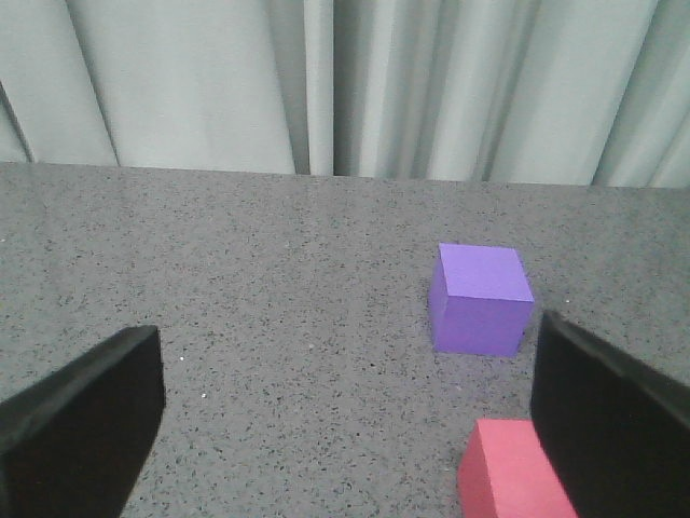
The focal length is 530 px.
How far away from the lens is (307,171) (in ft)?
2.033

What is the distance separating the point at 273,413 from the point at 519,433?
157mm

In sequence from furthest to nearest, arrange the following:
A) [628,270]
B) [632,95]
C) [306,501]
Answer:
[632,95] > [628,270] > [306,501]

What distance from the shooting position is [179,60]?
0.530 m

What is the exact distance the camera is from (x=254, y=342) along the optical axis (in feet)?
1.318

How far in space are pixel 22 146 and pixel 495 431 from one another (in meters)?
0.559

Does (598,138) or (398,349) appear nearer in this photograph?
(398,349)

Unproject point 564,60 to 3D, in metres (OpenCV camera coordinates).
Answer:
(0.226, -0.180, 0.550)

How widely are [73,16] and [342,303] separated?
0.377m

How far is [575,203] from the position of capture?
0.588 meters

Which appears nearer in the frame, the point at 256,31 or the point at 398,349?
the point at 398,349

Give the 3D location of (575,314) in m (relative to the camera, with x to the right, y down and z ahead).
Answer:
(0.192, 0.067, 0.447)

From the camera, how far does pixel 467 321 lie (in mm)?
382

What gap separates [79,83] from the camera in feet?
1.740

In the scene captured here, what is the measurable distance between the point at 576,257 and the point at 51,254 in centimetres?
48.1

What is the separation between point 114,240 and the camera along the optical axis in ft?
1.601

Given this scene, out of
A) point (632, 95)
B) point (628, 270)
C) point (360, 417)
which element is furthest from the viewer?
point (632, 95)

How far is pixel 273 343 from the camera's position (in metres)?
0.402

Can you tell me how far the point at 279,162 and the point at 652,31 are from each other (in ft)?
1.351

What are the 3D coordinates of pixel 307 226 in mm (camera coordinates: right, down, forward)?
(-38, -9, 524)

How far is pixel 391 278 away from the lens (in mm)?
469

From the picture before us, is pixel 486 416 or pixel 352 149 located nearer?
pixel 486 416

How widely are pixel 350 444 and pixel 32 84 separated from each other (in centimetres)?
46.0
